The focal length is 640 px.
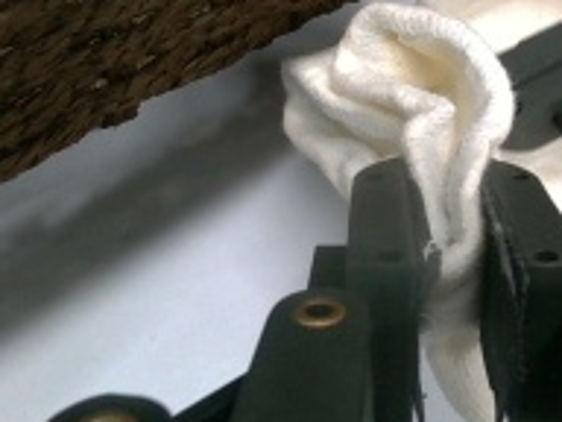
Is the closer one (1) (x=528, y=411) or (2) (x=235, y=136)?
(1) (x=528, y=411)

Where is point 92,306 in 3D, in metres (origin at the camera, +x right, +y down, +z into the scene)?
(-0.039, 0.020, 0.143)

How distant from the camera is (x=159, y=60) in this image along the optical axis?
0.465ft

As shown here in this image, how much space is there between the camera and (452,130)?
9.4 centimetres

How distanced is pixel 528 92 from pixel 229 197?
0.07m

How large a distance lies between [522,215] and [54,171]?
10.9 cm

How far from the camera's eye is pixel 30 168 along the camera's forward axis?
0.14 meters

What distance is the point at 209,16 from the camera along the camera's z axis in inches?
5.54

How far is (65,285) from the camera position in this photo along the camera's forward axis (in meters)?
0.14

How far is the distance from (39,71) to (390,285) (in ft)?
0.28

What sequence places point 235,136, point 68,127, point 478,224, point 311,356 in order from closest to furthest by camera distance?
point 311,356 < point 478,224 < point 68,127 < point 235,136

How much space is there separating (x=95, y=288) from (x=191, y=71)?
5.3 centimetres

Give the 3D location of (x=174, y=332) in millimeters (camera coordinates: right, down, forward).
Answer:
(-22, 26, 145)

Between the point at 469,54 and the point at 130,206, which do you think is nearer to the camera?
the point at 469,54

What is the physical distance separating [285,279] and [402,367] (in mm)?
83

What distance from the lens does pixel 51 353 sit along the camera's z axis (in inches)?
5.47

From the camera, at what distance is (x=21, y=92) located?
0.13 meters

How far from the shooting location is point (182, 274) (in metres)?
0.15

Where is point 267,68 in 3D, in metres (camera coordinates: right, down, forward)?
(-0.003, -0.038, 0.170)

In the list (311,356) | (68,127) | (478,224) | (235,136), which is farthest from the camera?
(235,136)

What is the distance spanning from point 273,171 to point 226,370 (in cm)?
4.9

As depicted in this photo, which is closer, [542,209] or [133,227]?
[542,209]

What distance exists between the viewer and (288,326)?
0.218ft
